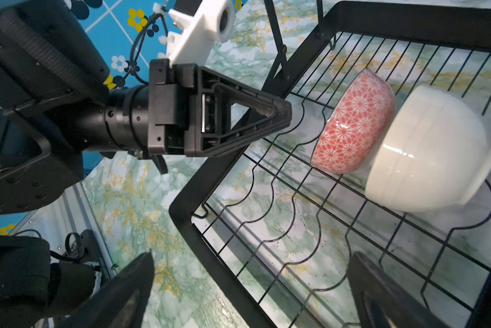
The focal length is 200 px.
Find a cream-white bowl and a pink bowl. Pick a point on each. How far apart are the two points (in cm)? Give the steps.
Cream-white bowl: at (437, 154), depth ≈ 15.1 cm
Pink bowl: at (363, 114), depth ≈ 18.3 cm
Offset across the image ≈ 5.0 cm
Depth offset = 18.3 − 15.1 = 3.2 cm
Distance = √(offset across the image² + depth offset²) = √(5.0² + 3.2²) = 5.9 cm
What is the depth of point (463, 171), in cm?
15.0
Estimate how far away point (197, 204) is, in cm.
30.6
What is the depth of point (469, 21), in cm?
25.0
